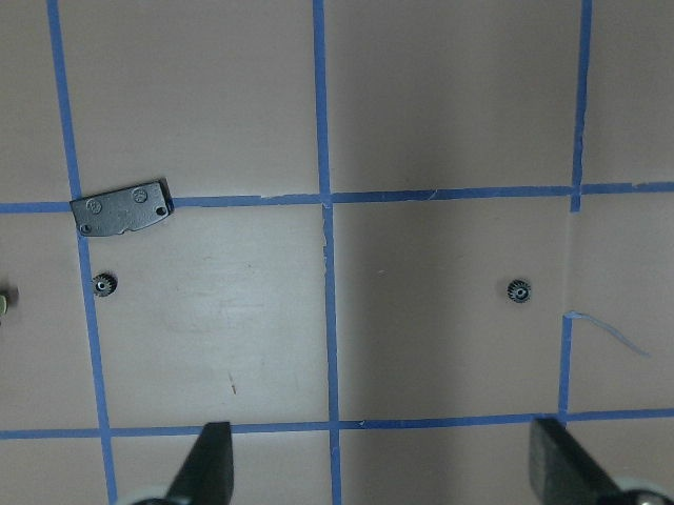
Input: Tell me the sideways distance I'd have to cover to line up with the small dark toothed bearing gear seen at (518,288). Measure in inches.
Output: right: 6.4 in
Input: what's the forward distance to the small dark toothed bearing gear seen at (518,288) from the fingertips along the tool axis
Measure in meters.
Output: 0.325 m
